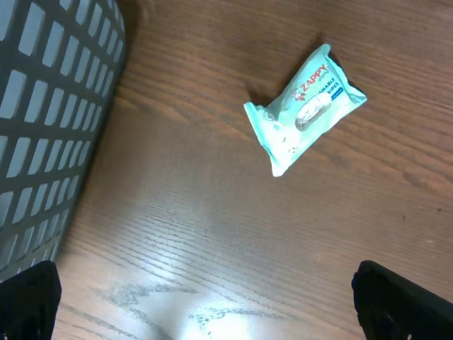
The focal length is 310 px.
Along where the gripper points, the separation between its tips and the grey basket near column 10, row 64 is 94 mm.
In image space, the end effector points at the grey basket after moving up.
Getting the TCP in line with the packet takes 112 mm right and 4 mm up.
